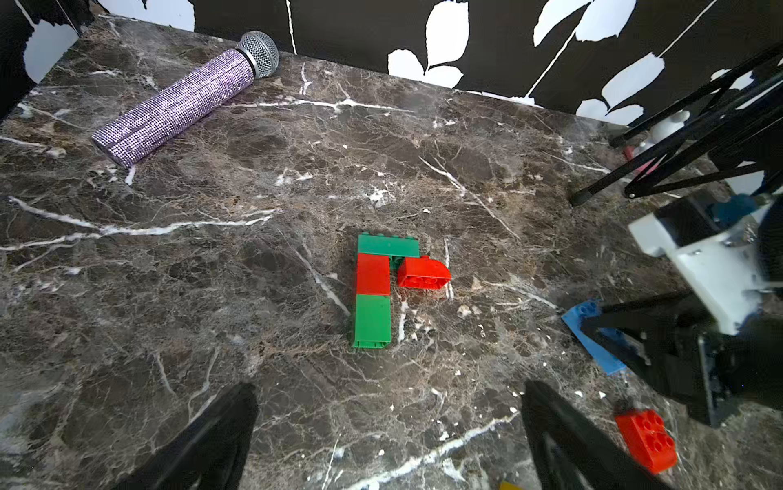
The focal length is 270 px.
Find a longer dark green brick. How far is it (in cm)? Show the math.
Position in the image: (387, 245)
Edge pixels: (357, 242), (419, 249)
Size in pixels = √((419 - 357)² + (249 - 242)²) = 62 px
True size ≈ 6.3 cm
Depth = focal length × true size / size in pixels = 270 × 6.3 / 62 = 27.4 cm
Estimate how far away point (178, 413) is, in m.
0.208
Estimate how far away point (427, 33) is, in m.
0.446
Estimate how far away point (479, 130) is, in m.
0.449
